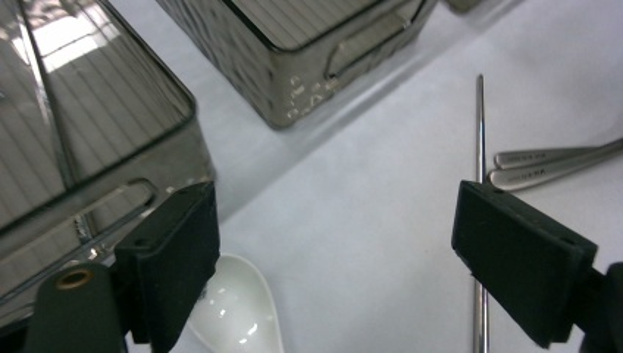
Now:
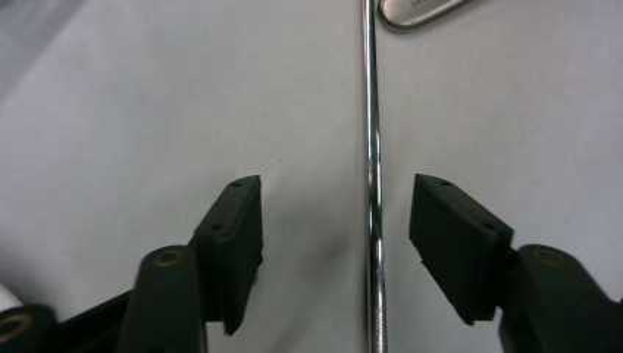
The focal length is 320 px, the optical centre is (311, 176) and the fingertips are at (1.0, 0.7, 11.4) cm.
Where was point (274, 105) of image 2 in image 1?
[424, 217]
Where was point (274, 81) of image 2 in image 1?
[425, 203]
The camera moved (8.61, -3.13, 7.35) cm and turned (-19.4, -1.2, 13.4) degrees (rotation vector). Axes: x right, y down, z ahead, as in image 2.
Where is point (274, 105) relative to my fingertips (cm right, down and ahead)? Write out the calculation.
Match in image 1: (424, 217)
Lens distortion: small
With the camera's turn undone = (424, 217) rotated by (19.4, 1.2, -13.4) degrees = (429, 79)
Shift in x = 429 − 274 = 155 px
Pixels from centre = 429 − 311 = 118 px
Depth = (focal length × move right − pixels from centre × move ahead) ÷ shift = (320 × 8.61 − 118 × 7.35) ÷ 155 = (2755.2 − 867.3) ÷ 155 = 1887.9 ÷ 155 = 12.2 cm
Right of the camera = (x − centre x) × depth ÷ focal length = (274 − 311) × 12.2 ÷ 320 = -1.4 cm
Down from the camera = (y − centre y) × depth ÷ focal length = (105 − 176) × 12.2 ÷ 320 = -2.7 cm
Offset = (right, down, depth) − fingertips = (-1.4, -2.7, 12.2) − (1.0, 0.7, 11.4) = (-2.4, -3.4, 0.8) cm
If I closed now, would that point be between the fingertips? no
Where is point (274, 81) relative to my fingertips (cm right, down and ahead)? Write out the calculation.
Match in image 1: (425, 203)
Lens distortion: small
With the camera's turn undone = (425, 203) rotated by (19.4, 1.2, -13.4) degrees = (428, 63)
Shift in x = 428 − 274 = 154 px
Pixels from centre = 428 − 311 = 117 px
Depth = (focal length × move right − pixels from centre × move ahead) ÷ shift = (320 × 8.61 − 117 × 7.35) ÷ 154 = (2755.2 − 859.95) ÷ 154 = 1895.25 ÷ 154 = 12.3 cm
Right of the camera = (x − centre x) × depth ÷ focal length = (274 − 311) × 12.3 ÷ 320 = -1.4 cm
Down from the camera = (y − centre y) × depth ÷ focal length = (81 − 176) × 12.3 ÷ 320 = -3.7 cm
Offset = (right, down, depth) − fingertips = (-1.4, -3.7, 12.3) − (1.0, 0.7, 11.4) = (-2.4, -4.4, 0.9) cm
If I closed now, would that point be between the fingertips? no
